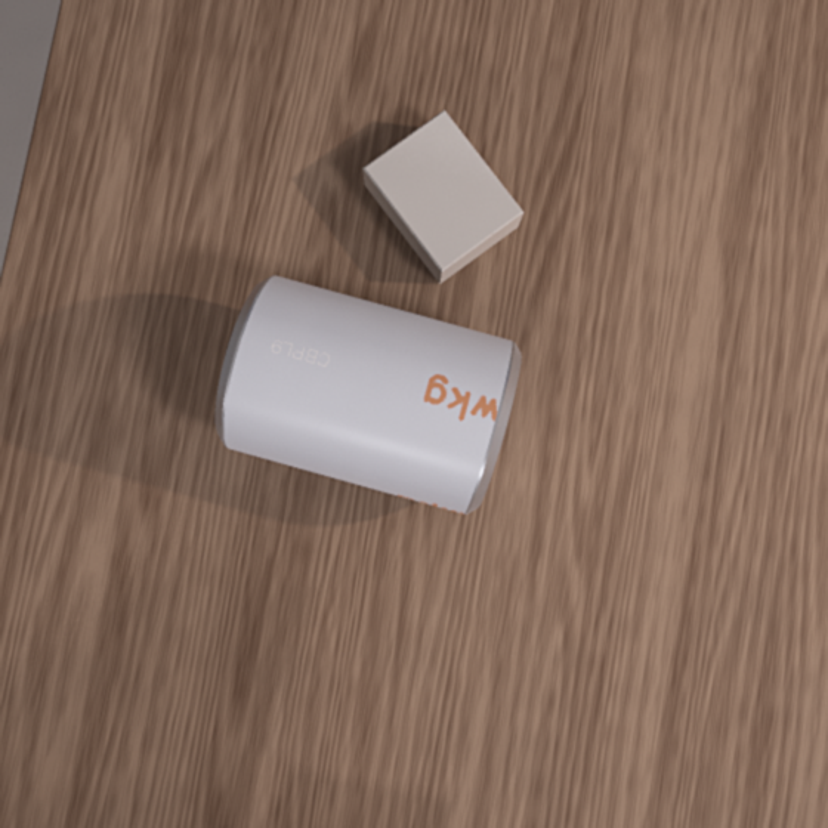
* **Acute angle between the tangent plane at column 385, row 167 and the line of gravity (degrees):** 90
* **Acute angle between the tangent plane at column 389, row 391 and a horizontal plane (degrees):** 1
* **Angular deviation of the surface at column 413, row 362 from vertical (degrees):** 71
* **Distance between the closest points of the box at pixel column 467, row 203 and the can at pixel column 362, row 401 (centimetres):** 2.6
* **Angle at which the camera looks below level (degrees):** 84
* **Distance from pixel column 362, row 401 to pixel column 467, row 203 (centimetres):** 11.4
